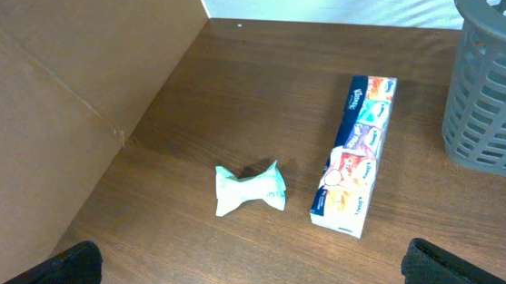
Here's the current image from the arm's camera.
Rotating the image by a full turn, which half holds the basket at [498, 112], left or right?
=> right
Would turning the camera left reduce the error in centring the colourful long box at [340, 206]?
=> no
Suppose someone pokes the basket at [498, 112] so it slides right in the picture; does it go away from the centre or toward the centre of the frame?
=> away from the centre
